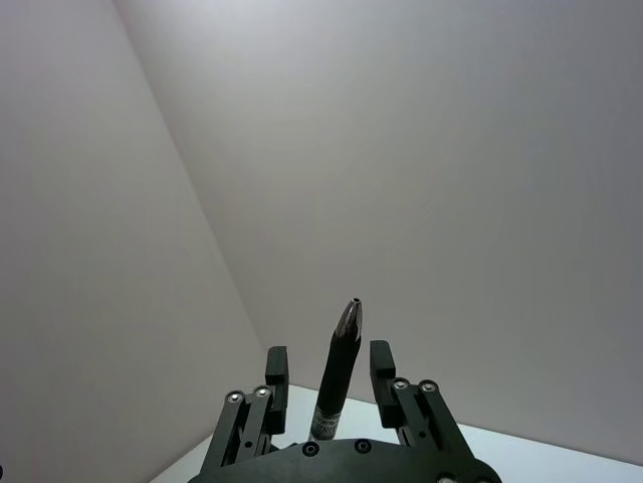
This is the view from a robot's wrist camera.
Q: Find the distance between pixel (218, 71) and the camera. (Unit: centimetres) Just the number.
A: 68.7
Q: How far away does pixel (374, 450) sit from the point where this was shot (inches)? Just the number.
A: 3.8
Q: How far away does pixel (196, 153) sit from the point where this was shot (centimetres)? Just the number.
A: 86.1
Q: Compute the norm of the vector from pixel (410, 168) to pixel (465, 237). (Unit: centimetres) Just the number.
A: 11.3
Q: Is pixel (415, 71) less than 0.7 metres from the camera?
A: yes
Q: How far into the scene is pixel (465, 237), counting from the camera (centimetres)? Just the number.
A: 49.5
